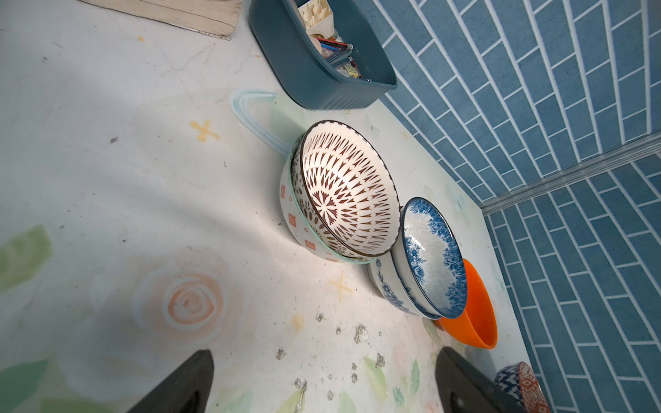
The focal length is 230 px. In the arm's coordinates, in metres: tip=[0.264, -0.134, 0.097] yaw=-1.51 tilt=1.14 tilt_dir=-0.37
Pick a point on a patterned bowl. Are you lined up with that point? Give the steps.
Patterned bowl: pixel (345, 191)
Spot straight below the gripper: (233, 353)
Error right in the image: about 0.082 m
Error up in the image: about 0.143 m
Image right, in the arm's axes = (cos(yaw), sin(yaw)) = (cos(-1.51), sin(-1.51)) = (0.061, -0.998)
Image up, in the arm's axes = (-sin(yaw), cos(yaw)) = (0.998, 0.061)
Move = error right * image right + error up * image up = 0.082 * (0.061, -0.998) + 0.143 * (0.998, 0.061) = (0.148, -0.073) m
Target = tip + move = (0.264, -0.134) + (0.148, -0.073) = (0.412, -0.207) m
Length of the move = sqrt(0.148^2 + (-0.073)^2) = 0.165 m
Lined up (within 0.02 m)? 0.165 >= 0.02, so no
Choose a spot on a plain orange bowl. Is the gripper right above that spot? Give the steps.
Plain orange bowl: pixel (469, 326)
Spot straight below the gripper: (233, 353)
Error right in the image: about 0.242 m
Error up in the image: about 0.024 m
Image right, in the arm's axes = (cos(yaw), sin(yaw)) = (cos(-1.51), sin(-1.51)) = (0.061, -0.998)
Image up, in the arm's axes = (-sin(yaw), cos(yaw)) = (0.998, 0.061)
Move = error right * image right + error up * image up = 0.242 * (0.061, -0.998) + 0.024 * (0.998, 0.061) = (0.039, -0.240) m
Target = tip + move = (0.264, -0.134) + (0.039, -0.240) = (0.303, -0.374) m
Length of the move = sqrt(0.039^2 + (-0.240)^2) = 0.243 m
Lined up (within 0.02 m)? 0.243 >= 0.02, so no
